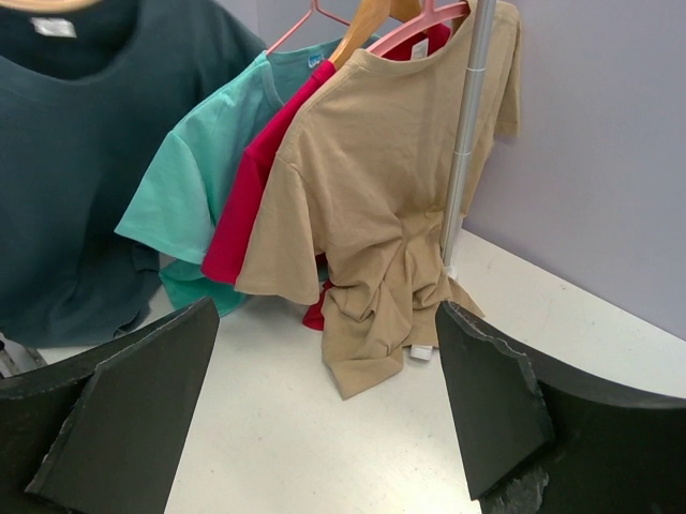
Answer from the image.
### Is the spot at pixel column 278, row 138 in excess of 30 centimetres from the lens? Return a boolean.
true

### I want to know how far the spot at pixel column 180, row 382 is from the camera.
~12.0 centimetres

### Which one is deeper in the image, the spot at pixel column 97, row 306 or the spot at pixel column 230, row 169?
the spot at pixel column 97, row 306

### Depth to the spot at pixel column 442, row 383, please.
~60.3 centimetres

